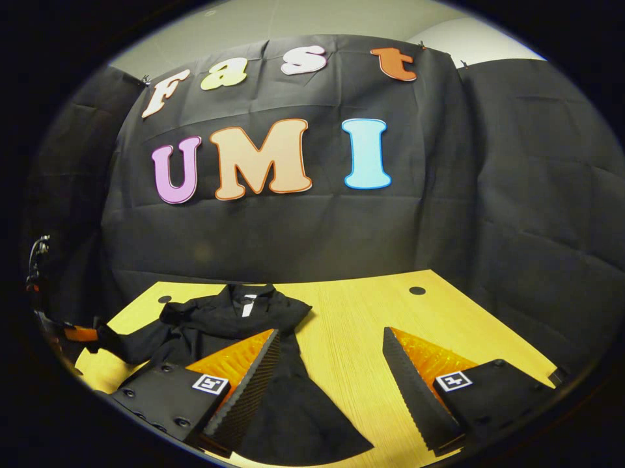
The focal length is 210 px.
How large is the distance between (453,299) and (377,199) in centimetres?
44.1

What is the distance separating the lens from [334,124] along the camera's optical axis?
662mm

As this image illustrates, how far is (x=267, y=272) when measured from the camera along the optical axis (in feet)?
2.575

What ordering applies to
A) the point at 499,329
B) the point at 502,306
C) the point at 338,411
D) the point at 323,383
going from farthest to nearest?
the point at 502,306 → the point at 499,329 → the point at 323,383 → the point at 338,411

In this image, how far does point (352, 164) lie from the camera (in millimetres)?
689

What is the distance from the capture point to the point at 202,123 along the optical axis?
673 mm

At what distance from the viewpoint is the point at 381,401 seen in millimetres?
214

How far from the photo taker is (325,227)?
0.734 metres

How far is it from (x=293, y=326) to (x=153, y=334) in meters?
0.367

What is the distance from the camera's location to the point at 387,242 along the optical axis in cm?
72.7

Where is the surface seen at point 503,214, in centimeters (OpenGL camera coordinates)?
(75.7, 11.6, -60.3)

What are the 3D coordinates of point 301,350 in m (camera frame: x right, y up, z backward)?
(-0.026, -0.255, -0.361)

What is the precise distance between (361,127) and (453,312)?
71.5cm

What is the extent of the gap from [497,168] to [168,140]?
137.8 cm

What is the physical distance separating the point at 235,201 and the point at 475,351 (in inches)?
33.69

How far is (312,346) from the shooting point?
14.68 inches

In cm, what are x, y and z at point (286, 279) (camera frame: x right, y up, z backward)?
(-9.7, -19.2, -78.4)

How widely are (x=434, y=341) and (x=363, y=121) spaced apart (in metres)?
0.775

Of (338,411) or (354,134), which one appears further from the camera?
(354,134)

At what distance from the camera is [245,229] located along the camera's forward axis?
0.754 metres

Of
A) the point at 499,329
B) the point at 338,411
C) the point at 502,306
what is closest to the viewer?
the point at 338,411

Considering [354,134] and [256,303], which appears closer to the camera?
[256,303]

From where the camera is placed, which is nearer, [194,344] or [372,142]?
[194,344]
